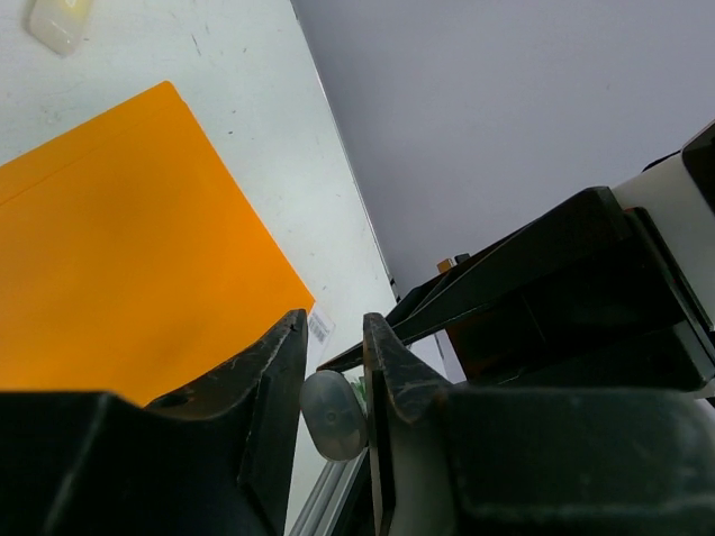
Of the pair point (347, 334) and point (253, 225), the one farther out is point (347, 334).
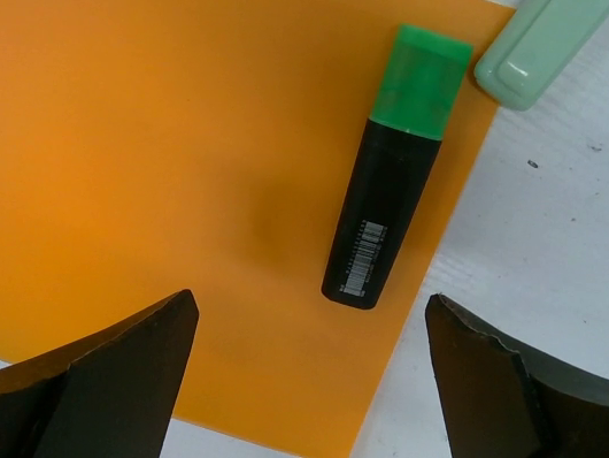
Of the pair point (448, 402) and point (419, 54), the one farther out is point (419, 54).
